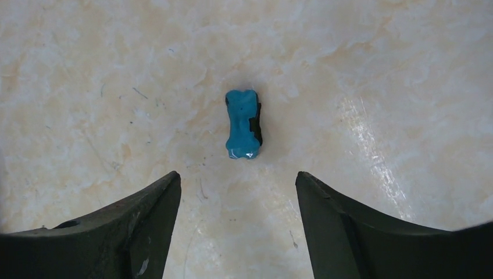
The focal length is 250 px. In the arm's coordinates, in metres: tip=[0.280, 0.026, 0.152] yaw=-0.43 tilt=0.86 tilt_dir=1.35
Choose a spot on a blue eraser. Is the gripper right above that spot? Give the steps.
Blue eraser: at (243, 142)
Spot straight below the gripper: (271, 155)
Error right in the picture ≈ -0.025 m
Error up in the picture ≈ 0.015 m
Picture right, in the arm's axes = (cos(yaw), sin(yaw)) = (cos(-0.43), sin(-0.43)) = (0.909, -0.417)
Picture up, in the arm's axes = (-sin(yaw), cos(yaw)) = (0.417, 0.909)
Move = error right × picture right + error up × picture up = -0.025 × (0.909, -0.417) + 0.015 × (0.417, 0.909) = (-0.016, 0.024) m
Goal = tip + move = (0.280, 0.026) + (-0.016, 0.024) = (0.264, 0.050) m
Length of the move = √((-0.016)² + 0.024²) = 0.029 m
Lined up (within 0.02 m)? 0.029 ≥ 0.02, so no
